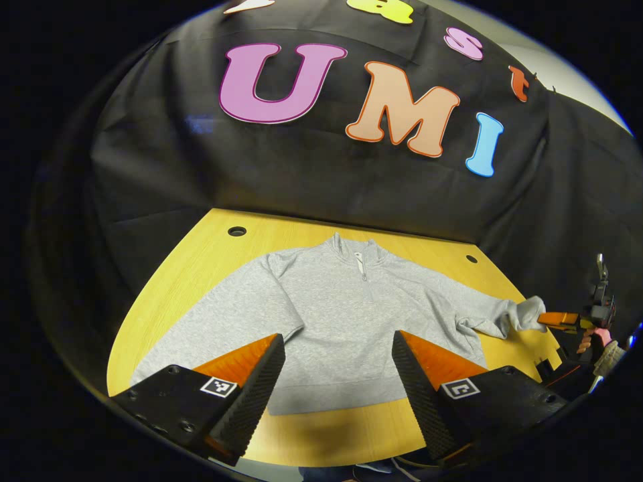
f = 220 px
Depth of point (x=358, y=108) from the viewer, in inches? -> 18.1 in
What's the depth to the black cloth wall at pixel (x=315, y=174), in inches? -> 23.2 in
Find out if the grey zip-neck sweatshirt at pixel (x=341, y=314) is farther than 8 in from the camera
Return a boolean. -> true
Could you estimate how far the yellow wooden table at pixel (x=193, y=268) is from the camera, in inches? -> 16.3 in
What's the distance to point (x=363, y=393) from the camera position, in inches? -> 9.3 in
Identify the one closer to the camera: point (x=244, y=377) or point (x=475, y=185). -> point (x=244, y=377)
